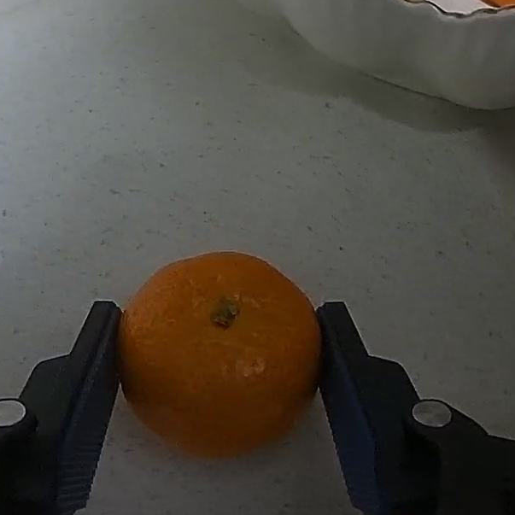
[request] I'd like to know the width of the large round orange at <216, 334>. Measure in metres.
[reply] 0.040m
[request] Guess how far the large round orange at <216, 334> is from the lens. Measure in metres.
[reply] 0.097m
